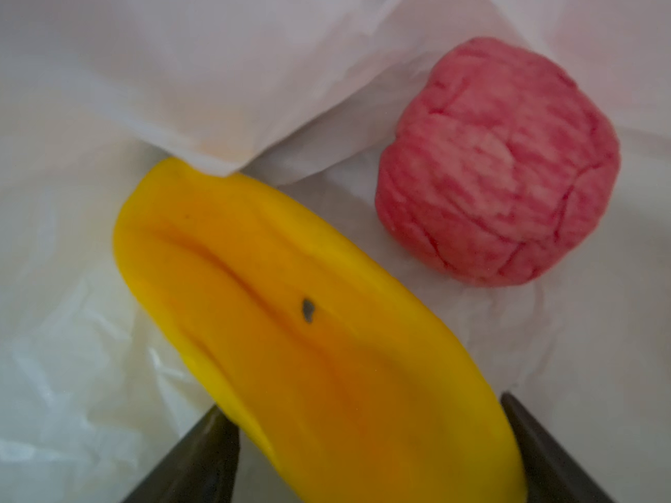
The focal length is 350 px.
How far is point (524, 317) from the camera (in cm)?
12.5
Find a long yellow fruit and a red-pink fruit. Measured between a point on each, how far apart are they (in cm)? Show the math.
Long yellow fruit: pixel (309, 317), depth ≈ 8.5 cm
Red-pink fruit: pixel (497, 160), depth ≈ 9.0 cm
Offset across the image ≈ 6.0 cm
Depth offset = 9.0 − 8.5 = 0.5 cm
Total distance = √(offset across the image² + depth offset²) = √(6.0² + 0.5²) = 6.0 cm
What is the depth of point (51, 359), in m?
0.11
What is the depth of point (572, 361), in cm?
11.9
